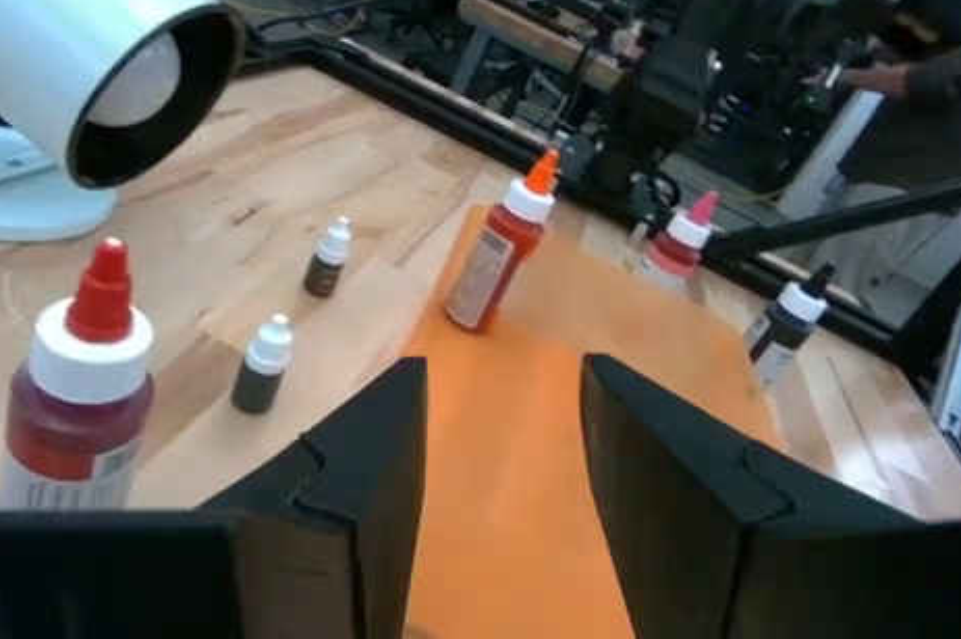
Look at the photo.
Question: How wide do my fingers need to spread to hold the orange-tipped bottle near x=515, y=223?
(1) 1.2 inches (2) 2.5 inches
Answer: 1

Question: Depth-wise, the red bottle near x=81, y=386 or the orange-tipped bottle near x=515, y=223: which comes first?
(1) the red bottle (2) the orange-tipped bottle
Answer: 1

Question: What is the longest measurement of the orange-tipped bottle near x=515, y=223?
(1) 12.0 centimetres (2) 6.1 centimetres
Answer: 1

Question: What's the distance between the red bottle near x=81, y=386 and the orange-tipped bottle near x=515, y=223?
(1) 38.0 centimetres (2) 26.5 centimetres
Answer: 2

